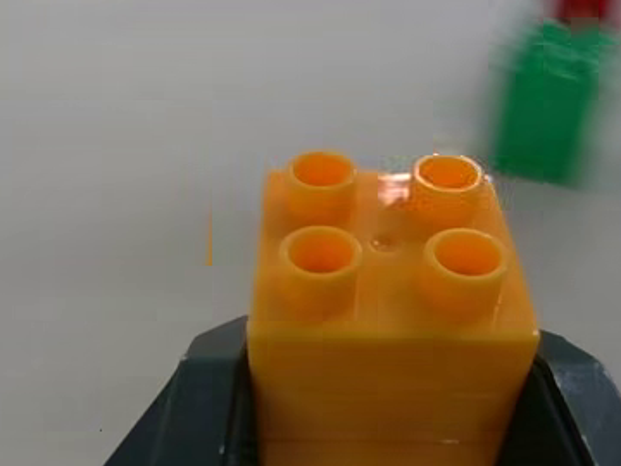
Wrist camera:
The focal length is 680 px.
Q1. What's the distance from my viewpoint to the spot at pixel (425, 183), in centimetres? Answer in JSON.
A1. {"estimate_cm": 8.7}

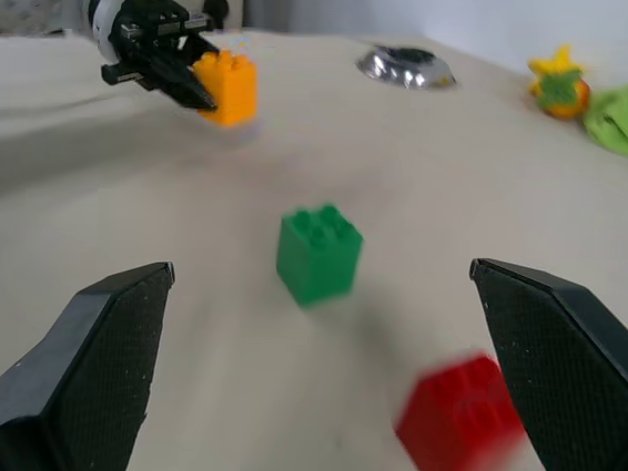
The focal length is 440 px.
Q2. What's the distance from my viewpoint to the spot at pixel (499, 356), in centimetres? Answer in JSON.
A2. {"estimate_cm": 9.2}

